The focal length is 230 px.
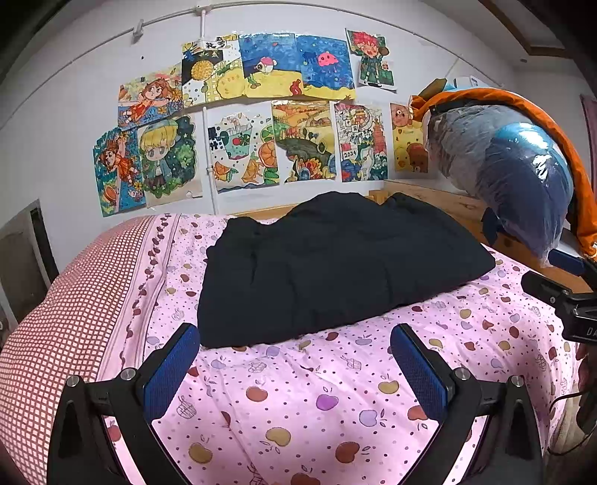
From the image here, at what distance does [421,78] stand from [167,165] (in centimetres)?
139.5

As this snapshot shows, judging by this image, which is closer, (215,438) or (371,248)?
(215,438)

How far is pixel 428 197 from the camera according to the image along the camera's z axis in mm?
771

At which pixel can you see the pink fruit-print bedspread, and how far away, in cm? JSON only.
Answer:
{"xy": [299, 403], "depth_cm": 18.0}

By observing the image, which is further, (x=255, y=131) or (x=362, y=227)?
(x=255, y=131)

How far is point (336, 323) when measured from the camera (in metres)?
0.306

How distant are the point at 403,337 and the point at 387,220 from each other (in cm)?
37.5

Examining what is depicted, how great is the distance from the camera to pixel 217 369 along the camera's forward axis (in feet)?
0.753

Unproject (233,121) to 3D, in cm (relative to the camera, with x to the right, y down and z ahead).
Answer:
(-25.2, -54.7, 77.4)

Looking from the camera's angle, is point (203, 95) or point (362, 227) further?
point (203, 95)

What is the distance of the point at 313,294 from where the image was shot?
1.047ft

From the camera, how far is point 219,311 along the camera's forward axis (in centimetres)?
29.4

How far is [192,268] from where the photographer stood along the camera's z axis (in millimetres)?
455

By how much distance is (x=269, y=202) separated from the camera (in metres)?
0.940

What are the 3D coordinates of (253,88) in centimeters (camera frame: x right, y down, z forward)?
(-17.6, -68.7, 73.4)

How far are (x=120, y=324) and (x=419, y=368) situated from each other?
1.178ft

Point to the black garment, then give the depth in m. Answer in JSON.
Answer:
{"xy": [336, 269], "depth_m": 0.339}

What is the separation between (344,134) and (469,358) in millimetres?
982

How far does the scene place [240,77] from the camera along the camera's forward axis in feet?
2.278
